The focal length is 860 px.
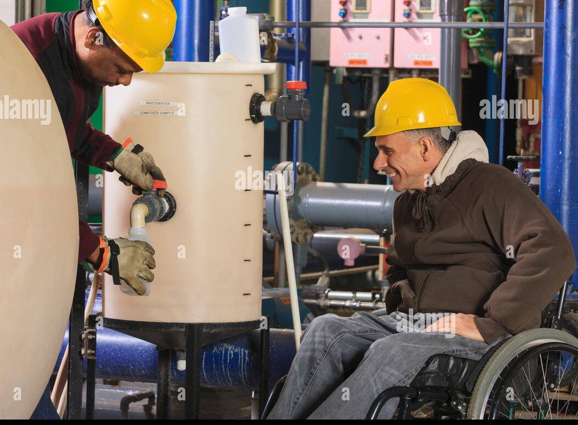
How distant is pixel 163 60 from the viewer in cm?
225

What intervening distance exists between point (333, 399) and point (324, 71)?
4786 mm

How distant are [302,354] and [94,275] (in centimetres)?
70

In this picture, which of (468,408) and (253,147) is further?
(253,147)

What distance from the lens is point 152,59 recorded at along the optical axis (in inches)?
85.8

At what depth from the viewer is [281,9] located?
215 inches

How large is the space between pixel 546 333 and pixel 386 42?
377cm

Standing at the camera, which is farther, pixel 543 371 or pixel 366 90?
pixel 366 90

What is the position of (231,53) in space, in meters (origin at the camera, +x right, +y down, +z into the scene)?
(-0.17, -0.48, 2.57)

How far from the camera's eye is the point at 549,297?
6.68ft

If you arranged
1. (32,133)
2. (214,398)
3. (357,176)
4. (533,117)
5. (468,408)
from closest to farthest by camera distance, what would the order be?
(32,133), (468,408), (214,398), (533,117), (357,176)

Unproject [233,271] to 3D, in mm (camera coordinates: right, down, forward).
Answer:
(-158, 168, 2441)

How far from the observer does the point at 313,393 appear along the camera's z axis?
218 cm

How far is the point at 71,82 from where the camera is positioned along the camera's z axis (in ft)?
7.18

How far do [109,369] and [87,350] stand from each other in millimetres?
532

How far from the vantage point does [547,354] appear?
2168mm

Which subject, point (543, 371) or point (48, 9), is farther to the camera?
point (48, 9)

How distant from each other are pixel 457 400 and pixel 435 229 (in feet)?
1.55

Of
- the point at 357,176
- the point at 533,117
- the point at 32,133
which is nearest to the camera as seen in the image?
the point at 32,133

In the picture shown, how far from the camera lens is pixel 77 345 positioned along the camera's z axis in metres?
2.43

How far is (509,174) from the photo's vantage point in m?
2.18

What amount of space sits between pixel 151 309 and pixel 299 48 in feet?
8.13

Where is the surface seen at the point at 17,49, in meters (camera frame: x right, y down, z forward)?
(-0.52, -0.31, 1.63)
